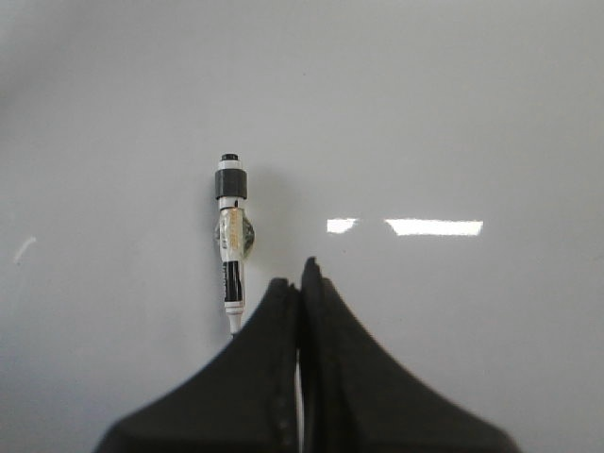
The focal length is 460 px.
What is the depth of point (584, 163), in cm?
37.8
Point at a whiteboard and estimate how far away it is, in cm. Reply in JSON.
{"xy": [471, 114], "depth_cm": 38.9}
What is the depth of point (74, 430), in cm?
34.3
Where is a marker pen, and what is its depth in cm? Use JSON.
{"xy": [231, 242], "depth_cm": 34.4}
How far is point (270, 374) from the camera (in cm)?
7.8
